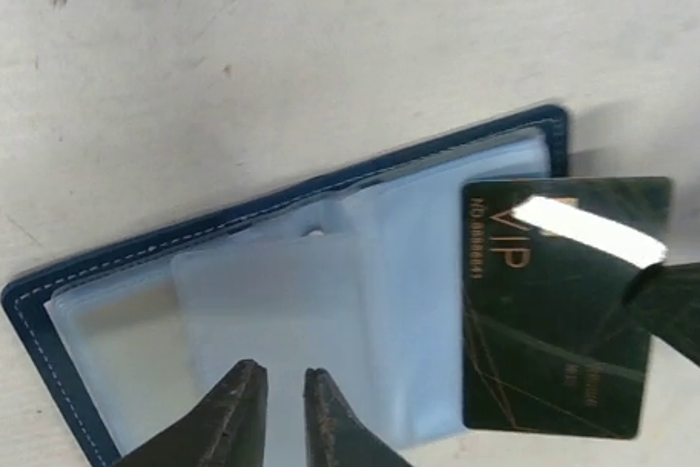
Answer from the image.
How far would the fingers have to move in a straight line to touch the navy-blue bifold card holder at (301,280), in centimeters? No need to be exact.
4 cm

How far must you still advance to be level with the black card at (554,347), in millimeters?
34 mm

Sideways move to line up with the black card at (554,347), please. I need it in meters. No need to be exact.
right by 0.08 m

